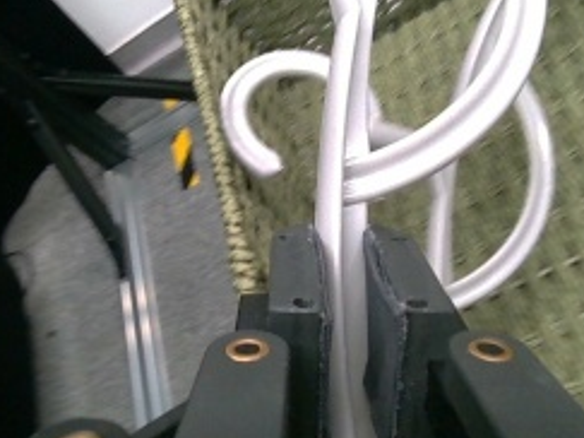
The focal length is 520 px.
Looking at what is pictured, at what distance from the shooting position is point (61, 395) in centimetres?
111.0

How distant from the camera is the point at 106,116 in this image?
1.355 meters

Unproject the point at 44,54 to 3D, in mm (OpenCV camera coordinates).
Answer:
(-531, -352, 1120)

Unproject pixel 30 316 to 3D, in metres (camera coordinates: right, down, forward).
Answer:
(-0.635, 0.236, 1.243)

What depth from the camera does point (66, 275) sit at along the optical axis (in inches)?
49.00

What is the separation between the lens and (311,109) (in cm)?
32.4

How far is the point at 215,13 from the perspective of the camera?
27.2cm

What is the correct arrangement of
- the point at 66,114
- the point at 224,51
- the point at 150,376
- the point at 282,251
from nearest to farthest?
the point at 282,251
the point at 224,51
the point at 150,376
the point at 66,114

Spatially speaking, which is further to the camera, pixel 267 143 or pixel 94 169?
pixel 94 169

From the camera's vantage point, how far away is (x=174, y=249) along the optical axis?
1147 mm

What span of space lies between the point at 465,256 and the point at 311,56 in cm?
11.7

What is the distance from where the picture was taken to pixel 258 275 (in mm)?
157

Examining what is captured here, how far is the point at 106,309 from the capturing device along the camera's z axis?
1152 millimetres

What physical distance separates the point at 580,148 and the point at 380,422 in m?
0.210

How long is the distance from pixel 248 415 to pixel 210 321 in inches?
39.61

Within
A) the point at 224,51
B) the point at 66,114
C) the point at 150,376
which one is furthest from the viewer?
the point at 66,114

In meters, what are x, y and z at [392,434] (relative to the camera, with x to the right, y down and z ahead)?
(0.016, 0.034, 0.081)

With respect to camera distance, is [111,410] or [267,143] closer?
[267,143]

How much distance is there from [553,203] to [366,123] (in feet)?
0.530

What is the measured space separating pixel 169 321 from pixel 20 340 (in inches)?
15.07

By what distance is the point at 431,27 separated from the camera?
309 mm

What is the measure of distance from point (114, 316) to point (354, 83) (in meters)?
1.120

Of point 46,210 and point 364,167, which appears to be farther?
point 46,210
